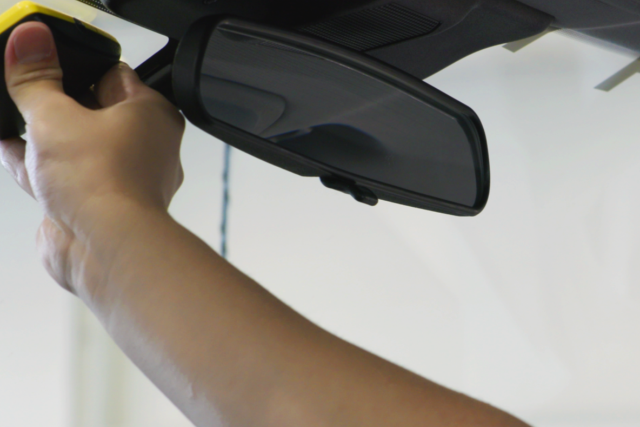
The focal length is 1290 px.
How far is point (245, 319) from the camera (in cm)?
64.7
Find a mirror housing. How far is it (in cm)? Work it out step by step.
Location: (332, 116)
Edge pixels: (175, 53), (487, 178)
Size in pixels = √((487 − 175)² + (178 − 53)²) = 336 px
Real size ≈ 24.0 cm
Depth = focal length × real size / size in pixels = 1290 × 24.0 / 336 = 92.1 cm
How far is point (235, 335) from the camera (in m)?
0.642
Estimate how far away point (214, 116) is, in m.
0.801
